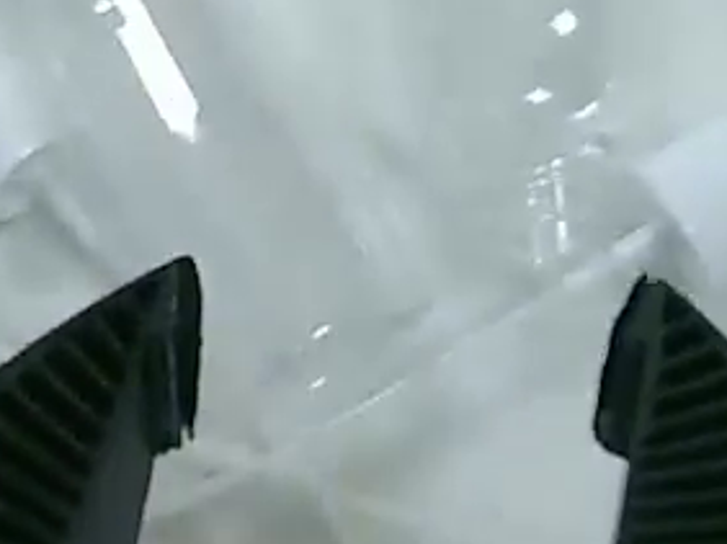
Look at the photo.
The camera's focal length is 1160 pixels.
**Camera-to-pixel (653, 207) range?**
199 mm

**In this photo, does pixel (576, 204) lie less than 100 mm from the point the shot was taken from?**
No

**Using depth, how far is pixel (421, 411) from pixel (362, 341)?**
16 mm

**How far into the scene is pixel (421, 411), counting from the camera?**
204 mm

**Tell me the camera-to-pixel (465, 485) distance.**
201 mm

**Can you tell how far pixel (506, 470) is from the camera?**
199 mm

